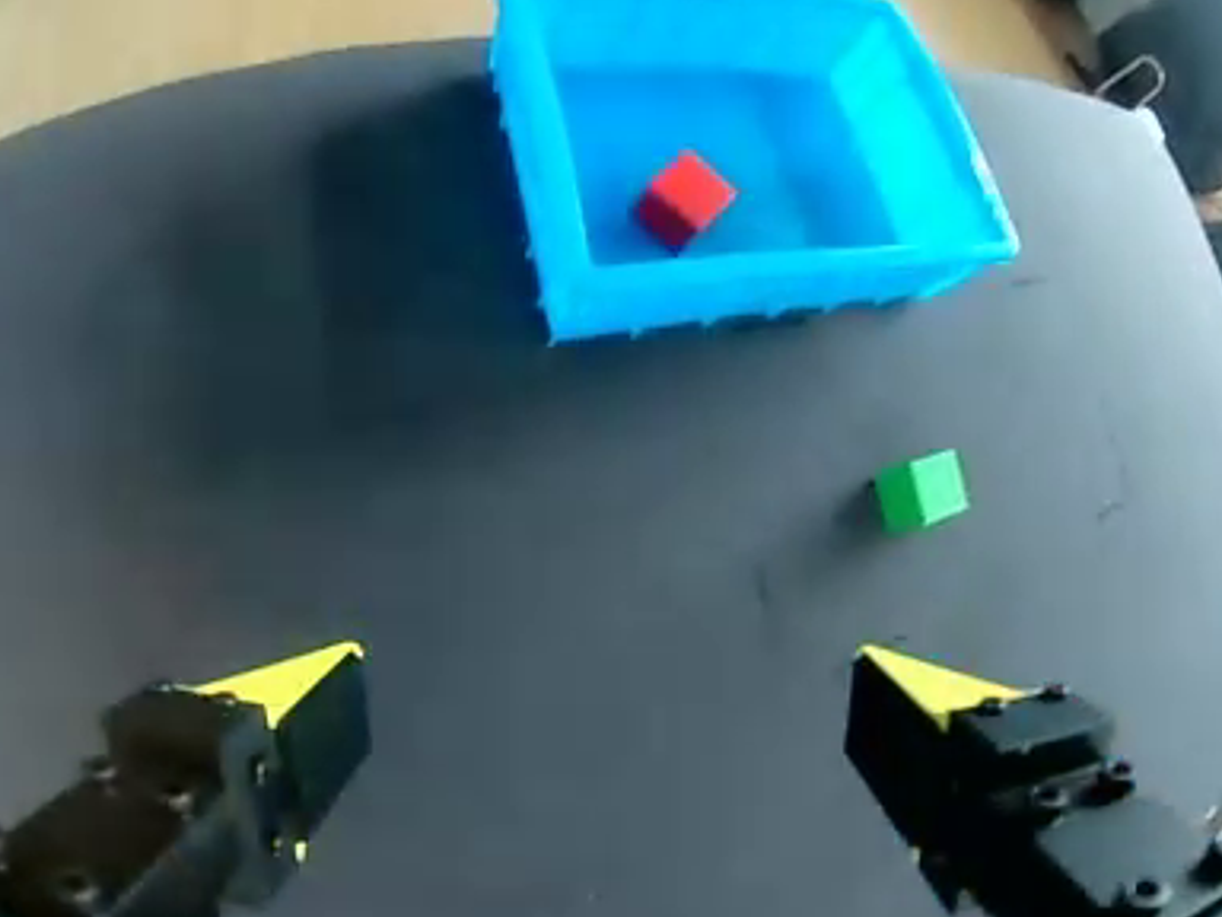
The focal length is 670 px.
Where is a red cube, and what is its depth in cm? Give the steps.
Location: (679, 199)
Opposite edges: (650, 234), (713, 170)
Size in the image = √((713 - 650)² + (234 - 170)²) = 90 px
Real size ≈ 4.0 cm
Depth = focal length · real size / size in the image = 670 · 4.0 / 90 = 29.8 cm
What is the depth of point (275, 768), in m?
0.07
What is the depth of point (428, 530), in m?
0.24
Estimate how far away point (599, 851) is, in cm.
22.3
